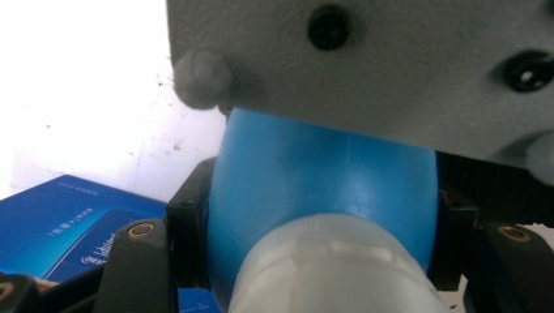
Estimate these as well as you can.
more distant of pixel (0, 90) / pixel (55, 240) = Pixel (0, 90)
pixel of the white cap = (331, 268)
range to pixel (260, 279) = 5 cm
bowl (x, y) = Not in this picture
